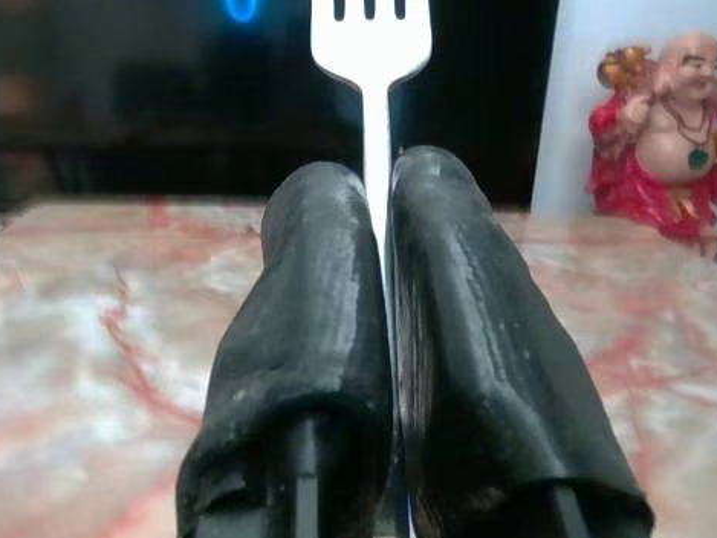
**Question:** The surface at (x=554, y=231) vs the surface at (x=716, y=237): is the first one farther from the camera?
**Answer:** no

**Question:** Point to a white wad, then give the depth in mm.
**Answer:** I can't see the white wad here.

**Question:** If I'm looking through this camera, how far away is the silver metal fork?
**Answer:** It's roughly 113 mm from the lens.

